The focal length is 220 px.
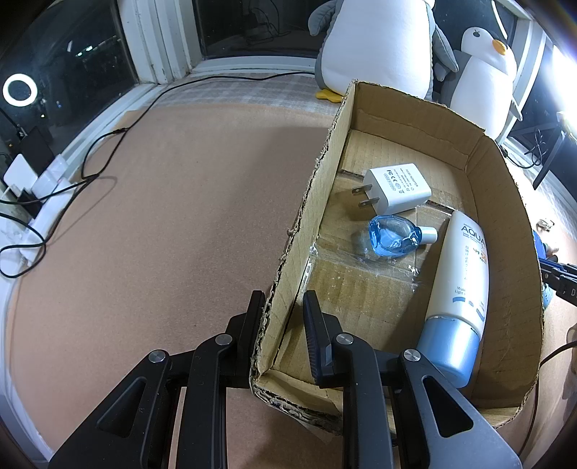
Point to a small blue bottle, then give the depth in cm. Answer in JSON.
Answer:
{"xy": [391, 236], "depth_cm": 13.9}

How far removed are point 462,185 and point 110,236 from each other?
364 mm

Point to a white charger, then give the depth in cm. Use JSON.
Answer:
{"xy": [397, 188], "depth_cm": 14.6}

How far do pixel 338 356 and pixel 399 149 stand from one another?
0.722ft

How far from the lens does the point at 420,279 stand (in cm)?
13.6

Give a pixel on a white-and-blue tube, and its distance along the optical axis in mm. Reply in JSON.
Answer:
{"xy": [458, 281], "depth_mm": 102}

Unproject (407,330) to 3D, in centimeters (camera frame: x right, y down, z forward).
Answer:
(7.8, 5.8, 11.9)

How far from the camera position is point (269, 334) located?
87mm

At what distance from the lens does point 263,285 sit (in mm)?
143

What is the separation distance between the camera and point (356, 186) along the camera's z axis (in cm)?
17.6

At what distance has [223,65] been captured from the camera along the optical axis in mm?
346

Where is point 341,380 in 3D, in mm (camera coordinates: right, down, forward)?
(20, 49, 65)

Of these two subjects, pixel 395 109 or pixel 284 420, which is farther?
pixel 395 109

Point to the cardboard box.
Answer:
[505,202]

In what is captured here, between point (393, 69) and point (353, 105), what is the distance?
0.090 metres

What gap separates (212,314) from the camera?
0.436 ft

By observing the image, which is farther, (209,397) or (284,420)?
(284,420)

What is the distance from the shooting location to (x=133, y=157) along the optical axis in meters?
0.217

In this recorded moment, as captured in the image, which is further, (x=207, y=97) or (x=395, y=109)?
(x=207, y=97)

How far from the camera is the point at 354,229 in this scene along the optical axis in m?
0.156

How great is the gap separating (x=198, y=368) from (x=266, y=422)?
7.8 centimetres
